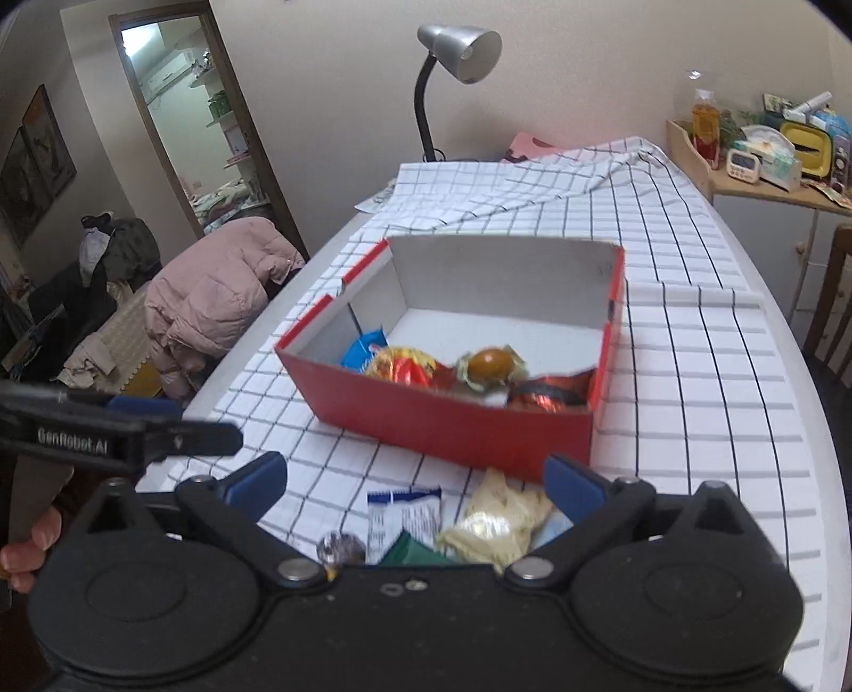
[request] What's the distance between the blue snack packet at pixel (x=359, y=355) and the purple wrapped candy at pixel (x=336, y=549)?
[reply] approx. 8.2 inches
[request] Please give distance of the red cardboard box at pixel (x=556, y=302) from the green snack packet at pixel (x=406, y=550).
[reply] approx. 11.9 inches
